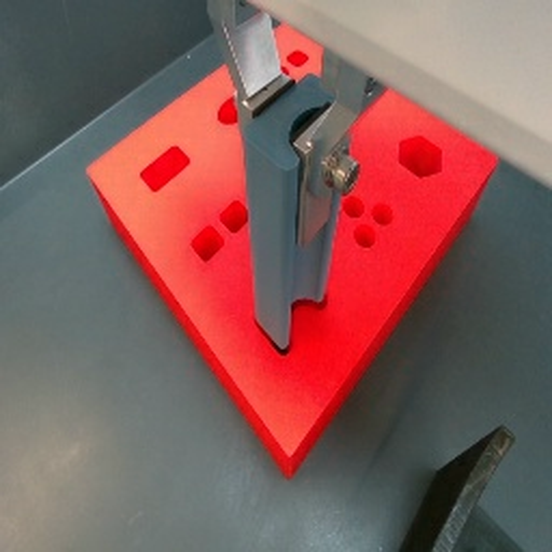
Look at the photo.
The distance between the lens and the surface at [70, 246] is 295 mm.
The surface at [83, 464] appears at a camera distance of 216 mm.
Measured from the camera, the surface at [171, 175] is 283 mm away.
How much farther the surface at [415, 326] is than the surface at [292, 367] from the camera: 61 mm.
